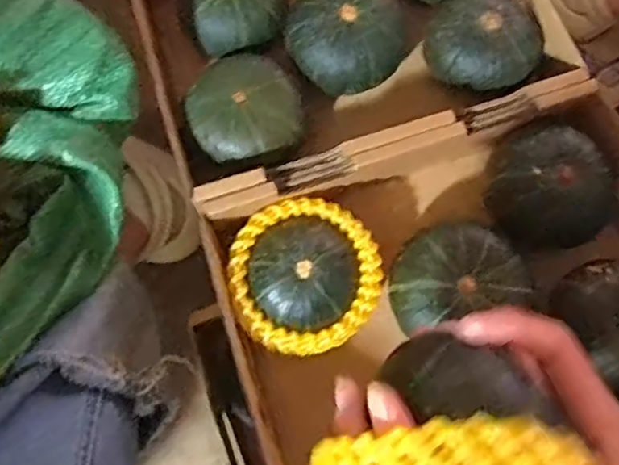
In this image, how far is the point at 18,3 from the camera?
13.75 inches

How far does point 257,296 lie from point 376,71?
0.621 ft

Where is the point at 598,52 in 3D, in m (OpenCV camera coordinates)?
(0.321, -0.201, 0.662)

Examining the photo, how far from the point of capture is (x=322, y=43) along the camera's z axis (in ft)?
1.486

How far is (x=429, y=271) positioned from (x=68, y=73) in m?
0.272

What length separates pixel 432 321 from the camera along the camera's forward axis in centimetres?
44.1

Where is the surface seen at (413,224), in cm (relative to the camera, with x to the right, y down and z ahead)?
(8.3, -1.0, 49.6)

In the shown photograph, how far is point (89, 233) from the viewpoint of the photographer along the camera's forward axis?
475 mm

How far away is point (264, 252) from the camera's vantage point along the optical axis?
43.5cm

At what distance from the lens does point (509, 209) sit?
1.524 ft

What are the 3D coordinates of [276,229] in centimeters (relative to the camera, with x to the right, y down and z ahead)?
(-2.2, -0.5, 44.1)

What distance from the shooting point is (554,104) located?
44.7 centimetres

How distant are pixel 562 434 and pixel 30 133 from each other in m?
0.344

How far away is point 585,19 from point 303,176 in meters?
0.399

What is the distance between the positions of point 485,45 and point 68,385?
37.3cm

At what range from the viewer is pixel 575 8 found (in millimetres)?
635

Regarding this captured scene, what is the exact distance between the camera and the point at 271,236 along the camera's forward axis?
0.438 metres
